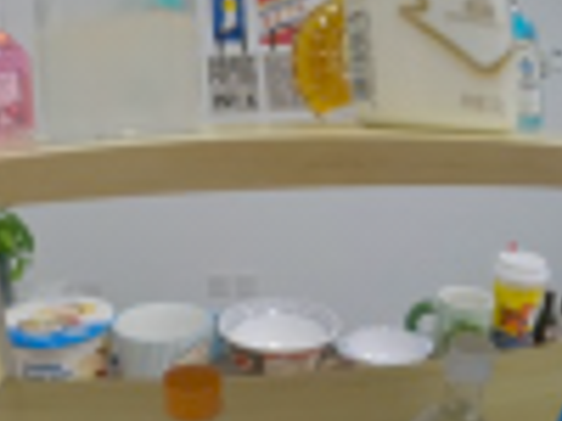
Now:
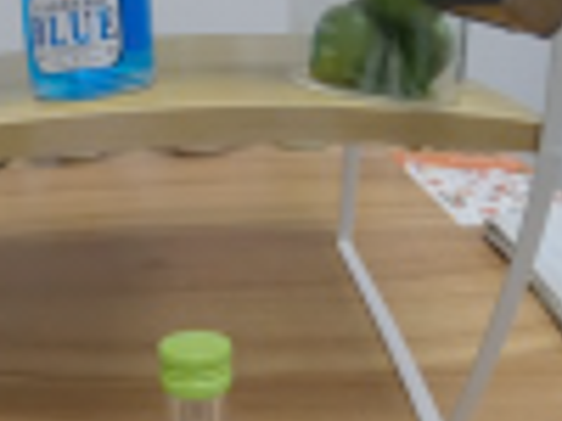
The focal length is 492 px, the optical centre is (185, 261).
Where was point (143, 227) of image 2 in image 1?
out of view
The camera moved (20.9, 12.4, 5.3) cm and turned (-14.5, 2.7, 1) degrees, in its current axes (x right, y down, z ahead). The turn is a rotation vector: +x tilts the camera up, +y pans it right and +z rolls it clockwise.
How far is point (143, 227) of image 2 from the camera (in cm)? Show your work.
Same point in image 1: out of view, so can't triangulate
Depth ≈ 41.0 cm
